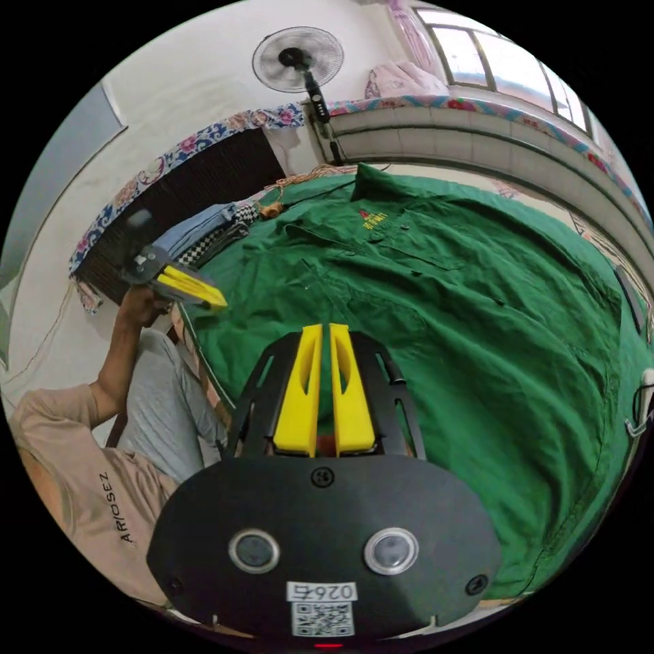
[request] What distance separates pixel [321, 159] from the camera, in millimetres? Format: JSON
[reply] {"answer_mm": 1293}
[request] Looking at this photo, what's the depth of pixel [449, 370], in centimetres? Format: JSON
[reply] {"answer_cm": 19.9}
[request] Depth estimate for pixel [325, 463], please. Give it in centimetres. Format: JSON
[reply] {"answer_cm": 4.7}
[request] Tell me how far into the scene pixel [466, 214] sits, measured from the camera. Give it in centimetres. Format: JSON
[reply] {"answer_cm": 29.5}
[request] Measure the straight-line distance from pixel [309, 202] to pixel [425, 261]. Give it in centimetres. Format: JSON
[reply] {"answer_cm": 51.4}
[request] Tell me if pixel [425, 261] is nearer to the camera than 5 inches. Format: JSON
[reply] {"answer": false}
